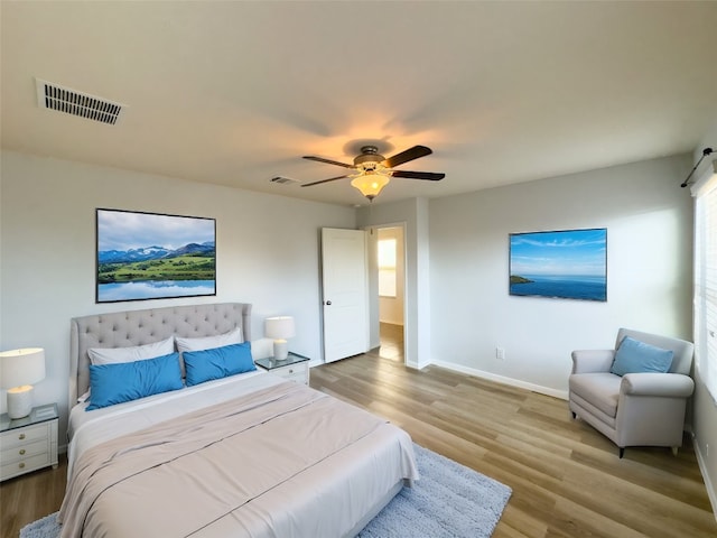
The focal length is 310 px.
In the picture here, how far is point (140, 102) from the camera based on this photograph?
1.82 metres

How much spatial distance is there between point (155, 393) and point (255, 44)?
278cm

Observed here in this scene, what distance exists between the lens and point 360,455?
1819 mm

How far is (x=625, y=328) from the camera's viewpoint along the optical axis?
10.2ft

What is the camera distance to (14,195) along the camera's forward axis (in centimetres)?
257

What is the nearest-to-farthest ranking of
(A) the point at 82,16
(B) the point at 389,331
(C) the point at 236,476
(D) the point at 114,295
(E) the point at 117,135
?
(A) the point at 82,16, (C) the point at 236,476, (E) the point at 117,135, (D) the point at 114,295, (B) the point at 389,331

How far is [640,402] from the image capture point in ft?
7.95

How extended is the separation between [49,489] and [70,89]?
8.96ft

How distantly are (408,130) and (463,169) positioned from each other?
4.20 ft

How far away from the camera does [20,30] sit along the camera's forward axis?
127 cm

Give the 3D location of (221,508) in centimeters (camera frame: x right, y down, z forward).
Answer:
(-64, 112, 143)

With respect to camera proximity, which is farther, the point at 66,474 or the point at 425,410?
the point at 425,410

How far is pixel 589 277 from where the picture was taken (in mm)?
3346

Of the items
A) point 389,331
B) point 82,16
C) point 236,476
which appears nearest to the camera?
point 82,16

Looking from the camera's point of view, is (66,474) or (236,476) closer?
(236,476)

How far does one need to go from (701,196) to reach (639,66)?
1.72 meters

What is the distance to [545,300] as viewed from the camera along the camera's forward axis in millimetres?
3709

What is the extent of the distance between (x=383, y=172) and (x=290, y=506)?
85.0 inches

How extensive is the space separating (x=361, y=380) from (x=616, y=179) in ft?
12.4

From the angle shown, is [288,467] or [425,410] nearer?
[288,467]

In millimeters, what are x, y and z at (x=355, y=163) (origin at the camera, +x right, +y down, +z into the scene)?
(-22, -817, 2371)

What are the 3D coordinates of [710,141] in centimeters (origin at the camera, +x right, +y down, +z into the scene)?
(257, -93, 224)

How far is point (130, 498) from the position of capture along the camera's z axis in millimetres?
1463
